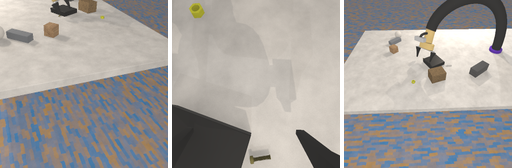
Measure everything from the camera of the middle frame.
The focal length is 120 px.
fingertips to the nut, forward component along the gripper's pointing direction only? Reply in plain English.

0.109m more.

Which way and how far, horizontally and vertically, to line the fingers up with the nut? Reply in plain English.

Move 0.081m to the left and 0.151m up to align with the nut.

